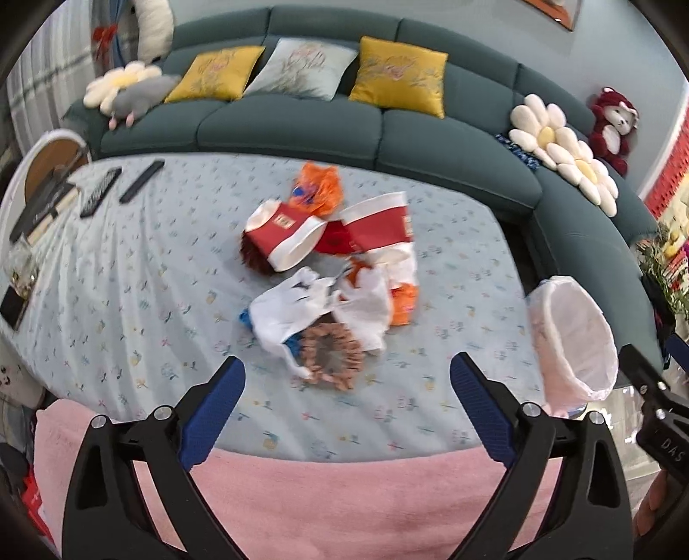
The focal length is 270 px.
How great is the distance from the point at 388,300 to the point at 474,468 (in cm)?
21.6

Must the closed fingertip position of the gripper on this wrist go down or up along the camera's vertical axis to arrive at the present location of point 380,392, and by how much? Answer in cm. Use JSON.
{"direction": "down", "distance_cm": 8.8}

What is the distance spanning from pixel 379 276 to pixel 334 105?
35.88 inches

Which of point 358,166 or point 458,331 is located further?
point 358,166

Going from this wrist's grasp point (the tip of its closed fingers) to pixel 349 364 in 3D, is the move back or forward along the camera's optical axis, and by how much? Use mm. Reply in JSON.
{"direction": "forward", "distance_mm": 135}

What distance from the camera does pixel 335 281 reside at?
302 mm

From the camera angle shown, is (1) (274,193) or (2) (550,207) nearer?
(1) (274,193)

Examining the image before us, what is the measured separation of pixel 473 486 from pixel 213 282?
39.9cm

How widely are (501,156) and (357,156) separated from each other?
599mm

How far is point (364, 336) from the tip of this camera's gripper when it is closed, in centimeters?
15.6

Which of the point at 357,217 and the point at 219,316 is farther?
the point at 357,217

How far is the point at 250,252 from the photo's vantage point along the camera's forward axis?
1.084ft

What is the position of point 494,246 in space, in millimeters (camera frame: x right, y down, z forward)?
(284, -63, 445)

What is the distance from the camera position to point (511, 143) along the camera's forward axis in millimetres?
942

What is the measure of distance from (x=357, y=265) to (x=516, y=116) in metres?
1.39

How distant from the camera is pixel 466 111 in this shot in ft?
3.41

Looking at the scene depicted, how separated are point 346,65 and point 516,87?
3.184 ft

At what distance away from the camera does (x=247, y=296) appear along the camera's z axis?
0.32 m

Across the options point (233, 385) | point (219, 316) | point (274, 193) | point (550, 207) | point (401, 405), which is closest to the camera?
point (233, 385)

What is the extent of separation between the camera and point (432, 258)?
1.315ft

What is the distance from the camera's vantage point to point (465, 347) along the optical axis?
12.37 inches

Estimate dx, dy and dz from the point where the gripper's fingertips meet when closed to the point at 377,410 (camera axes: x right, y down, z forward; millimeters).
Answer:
(34, 104, 126)

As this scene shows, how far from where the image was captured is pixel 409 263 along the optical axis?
340mm

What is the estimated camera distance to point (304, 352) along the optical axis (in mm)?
268

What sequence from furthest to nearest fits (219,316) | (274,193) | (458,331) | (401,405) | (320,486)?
1. (274,193)
2. (458,331)
3. (219,316)
4. (401,405)
5. (320,486)

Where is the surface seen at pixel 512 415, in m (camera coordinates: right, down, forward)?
(0.054, 0.044, 0.065)

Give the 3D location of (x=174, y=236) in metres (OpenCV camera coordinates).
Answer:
(-0.274, -0.069, 0.358)
